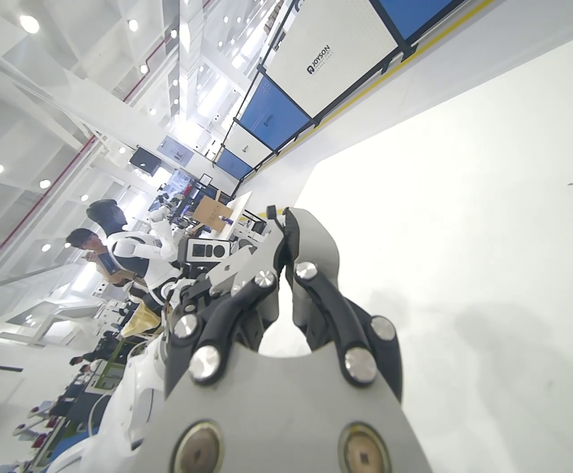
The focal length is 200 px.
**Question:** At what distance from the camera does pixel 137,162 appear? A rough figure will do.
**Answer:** About 3.94 meters.

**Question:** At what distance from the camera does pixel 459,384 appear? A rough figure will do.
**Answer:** About 0.19 meters.

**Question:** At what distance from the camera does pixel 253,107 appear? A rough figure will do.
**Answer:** About 3.65 meters.

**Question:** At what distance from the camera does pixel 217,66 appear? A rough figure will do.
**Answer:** About 4.54 meters.

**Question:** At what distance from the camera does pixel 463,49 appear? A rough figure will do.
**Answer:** About 1.55 meters.

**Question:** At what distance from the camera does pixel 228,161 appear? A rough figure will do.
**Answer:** About 5.14 meters.

